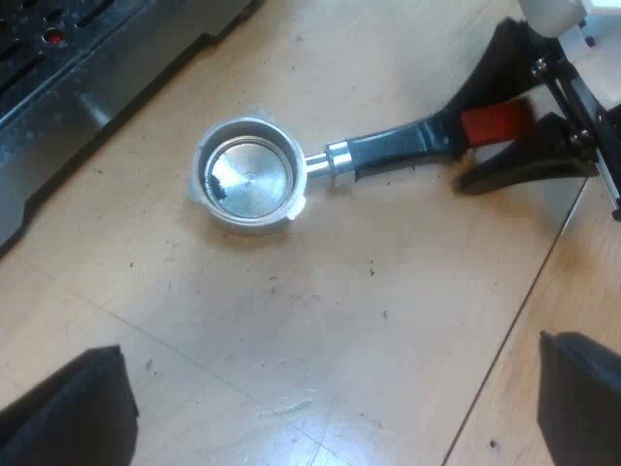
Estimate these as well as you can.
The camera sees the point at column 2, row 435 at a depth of 8.4 centimeters.
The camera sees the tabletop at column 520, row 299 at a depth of 33.8 centimeters.
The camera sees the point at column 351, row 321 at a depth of 31.9 centimeters.
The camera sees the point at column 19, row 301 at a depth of 30.1 centimeters.
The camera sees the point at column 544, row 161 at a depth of 29.9 centimeters.
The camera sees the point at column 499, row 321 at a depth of 32.9 centimeters.
